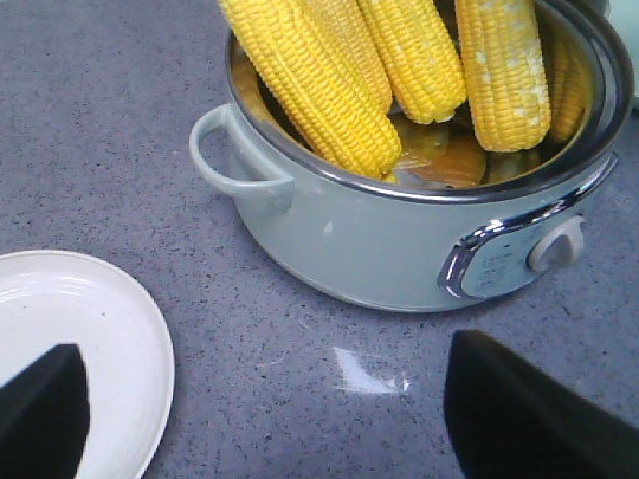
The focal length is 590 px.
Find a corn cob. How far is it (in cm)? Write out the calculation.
Position in the image: (412, 39)
Edge pixels: (378, 51), (444, 25)
Apparent size = √((444 − 378)² + (51 − 25)²) = 71 px
Physical size ≈ 4.7 cm
Distance from the camera = focal length × physical size ÷ apparent size = 590 × 4.7 ÷ 71 = 39.1 cm
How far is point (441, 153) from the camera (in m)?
0.45
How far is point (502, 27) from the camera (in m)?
0.38
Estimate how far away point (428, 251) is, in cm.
32.1
